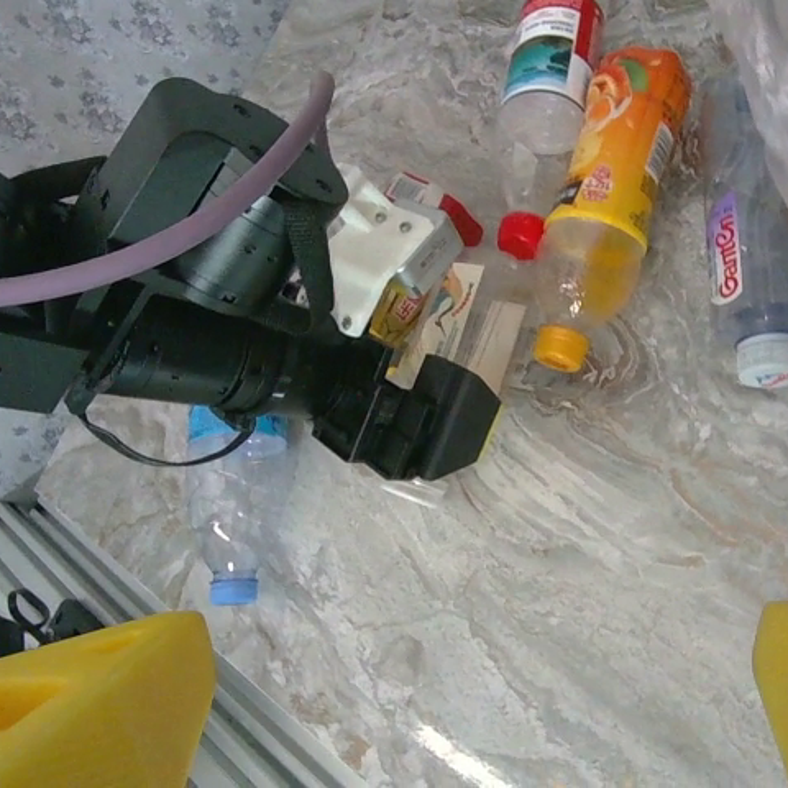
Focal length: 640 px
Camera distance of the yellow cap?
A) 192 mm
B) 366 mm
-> B) 366 mm
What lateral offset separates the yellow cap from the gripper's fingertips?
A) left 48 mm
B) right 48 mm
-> B) right 48 mm
